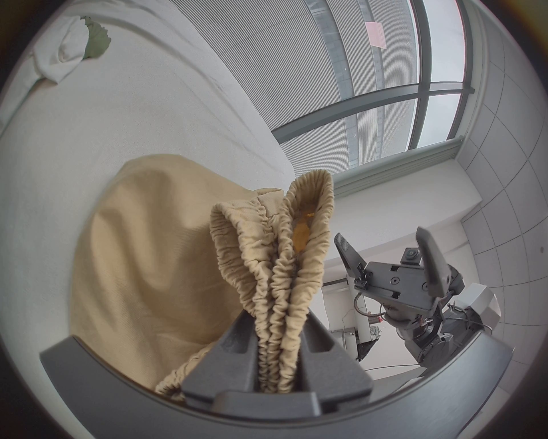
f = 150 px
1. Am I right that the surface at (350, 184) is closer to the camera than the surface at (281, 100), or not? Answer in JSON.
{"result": false}
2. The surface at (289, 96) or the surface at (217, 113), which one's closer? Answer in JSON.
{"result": "surface at (217, 113)"}
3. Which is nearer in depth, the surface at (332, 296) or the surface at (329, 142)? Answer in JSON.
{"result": "surface at (329, 142)"}
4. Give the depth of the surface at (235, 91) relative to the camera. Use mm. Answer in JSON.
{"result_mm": 560}
